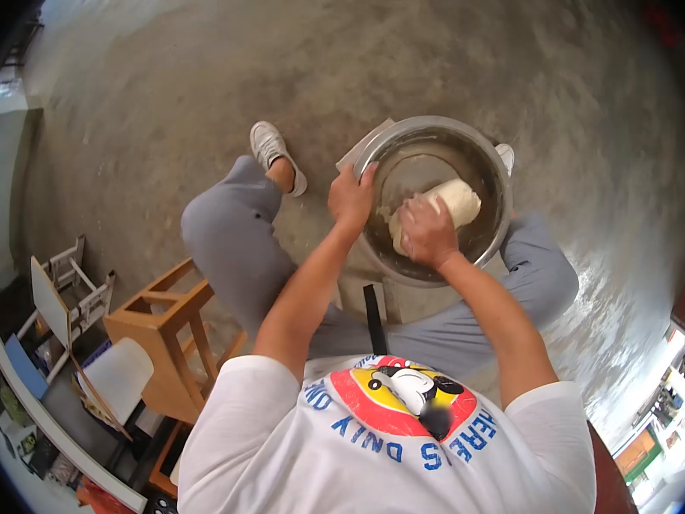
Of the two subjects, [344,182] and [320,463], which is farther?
[344,182]

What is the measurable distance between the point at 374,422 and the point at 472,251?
0.45m

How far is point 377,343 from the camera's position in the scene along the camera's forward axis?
0.43 m

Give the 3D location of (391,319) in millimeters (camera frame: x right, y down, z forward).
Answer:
(127, 163, 664)

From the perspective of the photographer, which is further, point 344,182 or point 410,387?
point 344,182

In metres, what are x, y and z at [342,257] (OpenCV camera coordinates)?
(0.000, 0.000, 0.407)

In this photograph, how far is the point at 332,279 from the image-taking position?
392 millimetres

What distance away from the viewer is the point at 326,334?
1.513 ft

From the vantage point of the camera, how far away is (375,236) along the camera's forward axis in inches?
21.98

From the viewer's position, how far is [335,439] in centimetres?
17.0

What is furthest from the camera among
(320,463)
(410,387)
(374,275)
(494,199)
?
(374,275)

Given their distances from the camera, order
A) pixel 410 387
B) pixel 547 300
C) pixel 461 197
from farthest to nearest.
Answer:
pixel 461 197
pixel 547 300
pixel 410 387

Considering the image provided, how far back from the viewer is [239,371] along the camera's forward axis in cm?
23.1

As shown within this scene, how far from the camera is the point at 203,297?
582 mm

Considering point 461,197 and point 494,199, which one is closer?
point 461,197

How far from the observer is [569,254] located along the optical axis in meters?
0.78

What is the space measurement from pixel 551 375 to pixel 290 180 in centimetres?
65.7

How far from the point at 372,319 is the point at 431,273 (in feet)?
0.53

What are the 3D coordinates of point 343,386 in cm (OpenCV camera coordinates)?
(0.0, 12.3, 23.0)

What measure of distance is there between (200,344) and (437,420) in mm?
598

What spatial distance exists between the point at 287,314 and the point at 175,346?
323 mm

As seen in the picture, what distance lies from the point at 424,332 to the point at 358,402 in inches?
10.55

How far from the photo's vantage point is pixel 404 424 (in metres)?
0.18
